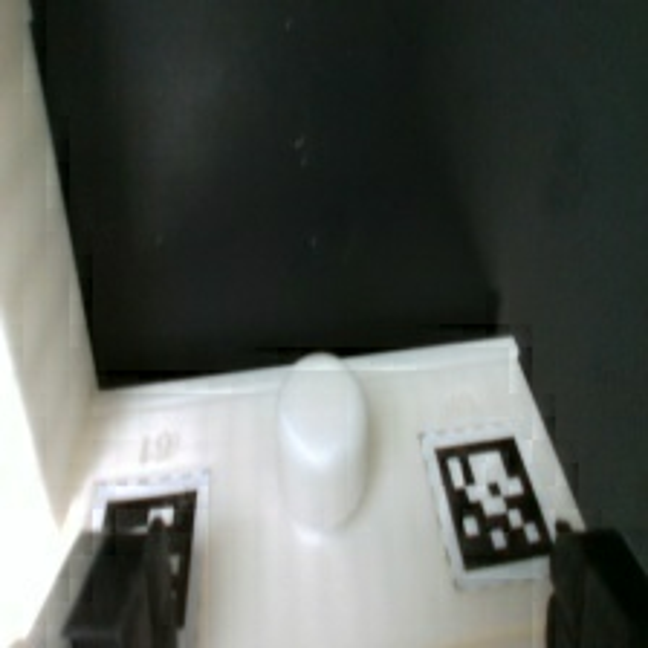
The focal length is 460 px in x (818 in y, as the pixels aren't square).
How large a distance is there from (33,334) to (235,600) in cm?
5.2

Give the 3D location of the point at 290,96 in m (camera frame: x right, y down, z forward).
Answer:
(-0.008, -0.028, 0.101)

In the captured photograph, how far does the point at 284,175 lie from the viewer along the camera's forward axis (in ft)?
0.351

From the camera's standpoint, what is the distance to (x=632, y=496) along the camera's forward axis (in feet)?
0.509

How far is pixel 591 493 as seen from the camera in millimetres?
152

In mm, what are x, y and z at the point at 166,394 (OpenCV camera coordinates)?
(-42, 11, 119)

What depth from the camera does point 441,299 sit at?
4.82 inches

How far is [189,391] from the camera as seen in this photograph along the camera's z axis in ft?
0.393

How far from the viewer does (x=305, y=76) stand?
0.101 metres

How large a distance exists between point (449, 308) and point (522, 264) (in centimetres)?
2.0

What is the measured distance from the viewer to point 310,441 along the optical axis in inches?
3.92

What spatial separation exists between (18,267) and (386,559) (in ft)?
0.273

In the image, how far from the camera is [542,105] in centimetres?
10.9

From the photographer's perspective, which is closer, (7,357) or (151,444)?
(7,357)

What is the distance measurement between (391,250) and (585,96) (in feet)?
0.164

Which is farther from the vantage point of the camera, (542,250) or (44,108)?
(542,250)

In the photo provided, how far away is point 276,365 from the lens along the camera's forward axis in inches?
4.84

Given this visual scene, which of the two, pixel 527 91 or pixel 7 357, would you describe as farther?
pixel 527 91

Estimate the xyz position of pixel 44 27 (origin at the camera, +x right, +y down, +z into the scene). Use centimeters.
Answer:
(-5.7, -3.3, 9.2)

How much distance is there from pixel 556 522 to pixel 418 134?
6.1 cm

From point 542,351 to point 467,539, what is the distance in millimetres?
45
